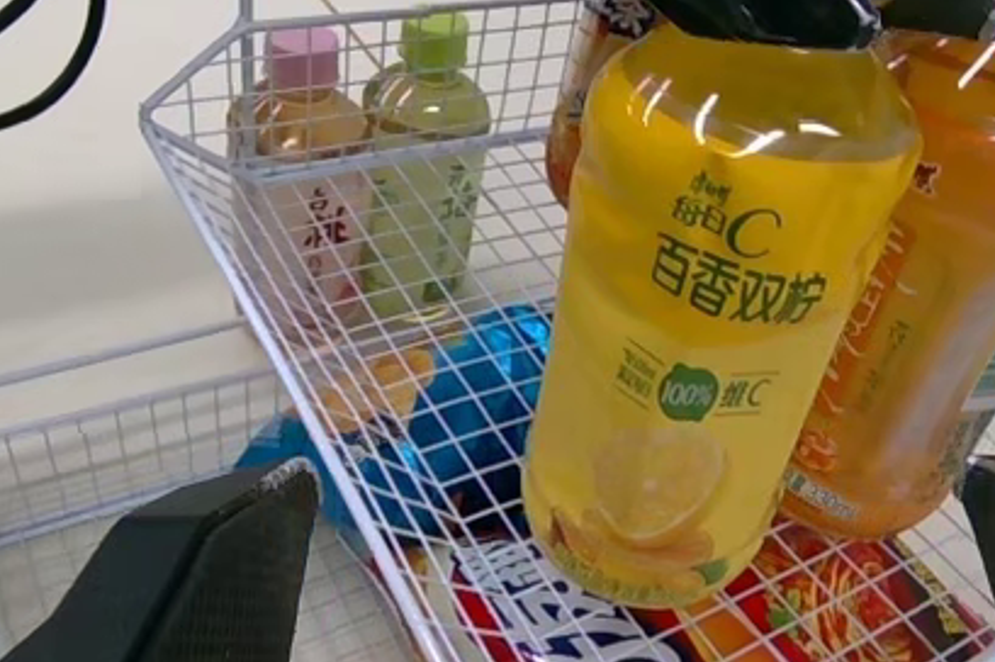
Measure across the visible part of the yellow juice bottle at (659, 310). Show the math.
Actual span: about 5.5 cm
Edges: (560, 292), (833, 343)
Span in the image = sqrt((833 - 560)^2 + (343 - 292)^2) = 278 px
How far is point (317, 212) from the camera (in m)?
0.387
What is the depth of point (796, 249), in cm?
16.2
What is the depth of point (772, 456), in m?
0.211
